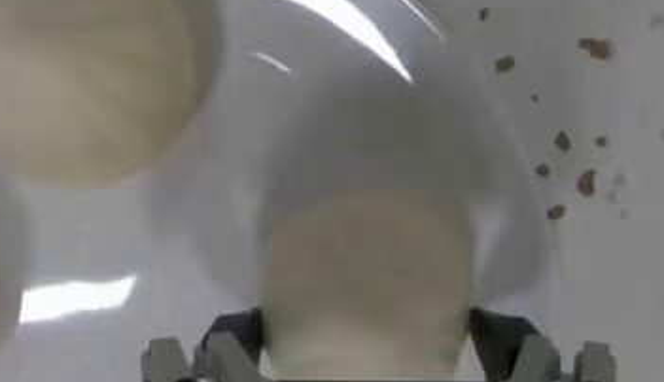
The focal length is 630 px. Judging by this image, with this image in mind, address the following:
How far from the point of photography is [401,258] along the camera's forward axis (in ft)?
0.751

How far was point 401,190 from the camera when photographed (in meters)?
0.240

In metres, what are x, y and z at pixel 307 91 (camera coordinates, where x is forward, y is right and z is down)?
(0.235, -0.009, -0.037)

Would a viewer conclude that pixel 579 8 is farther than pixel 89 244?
Yes

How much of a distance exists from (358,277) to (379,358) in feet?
0.097

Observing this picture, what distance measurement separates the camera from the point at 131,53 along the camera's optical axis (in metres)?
0.201

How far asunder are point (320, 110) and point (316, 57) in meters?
0.020

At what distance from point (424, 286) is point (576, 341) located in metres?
0.083

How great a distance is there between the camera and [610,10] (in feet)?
0.870

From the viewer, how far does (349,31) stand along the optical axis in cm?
23.0

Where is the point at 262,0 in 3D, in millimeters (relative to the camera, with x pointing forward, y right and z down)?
(226, -25, -69)

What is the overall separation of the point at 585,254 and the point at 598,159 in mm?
41

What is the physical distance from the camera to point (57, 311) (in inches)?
9.03

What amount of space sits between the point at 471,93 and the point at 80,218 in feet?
0.494

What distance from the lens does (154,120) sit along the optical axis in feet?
0.692

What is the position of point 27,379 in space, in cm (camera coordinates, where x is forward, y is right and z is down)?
(22.9, -11.0, 6.8)

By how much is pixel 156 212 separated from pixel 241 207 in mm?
31

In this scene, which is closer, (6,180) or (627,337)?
(6,180)

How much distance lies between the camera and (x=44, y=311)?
0.229 m

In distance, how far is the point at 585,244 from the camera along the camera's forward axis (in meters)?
0.264
